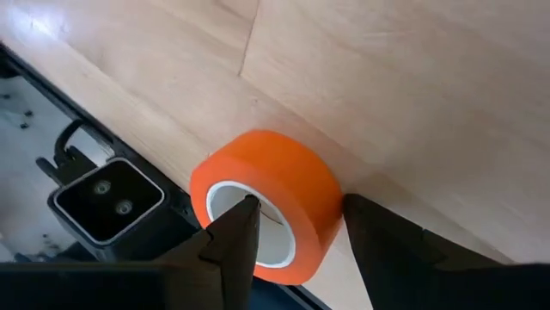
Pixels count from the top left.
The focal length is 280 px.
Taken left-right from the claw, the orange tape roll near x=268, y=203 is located 1.3 centimetres to the left.
